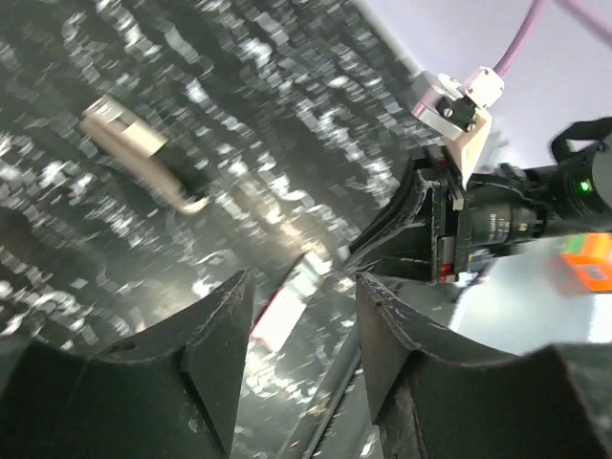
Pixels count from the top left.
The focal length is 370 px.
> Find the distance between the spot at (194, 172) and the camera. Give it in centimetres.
about 39.3 centimetres
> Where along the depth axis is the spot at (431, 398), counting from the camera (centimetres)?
about 6.0 centimetres
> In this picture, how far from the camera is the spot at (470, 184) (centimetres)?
about 28.0 centimetres
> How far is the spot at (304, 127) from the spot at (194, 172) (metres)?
about 0.210 metres
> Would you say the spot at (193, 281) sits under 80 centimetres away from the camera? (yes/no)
yes
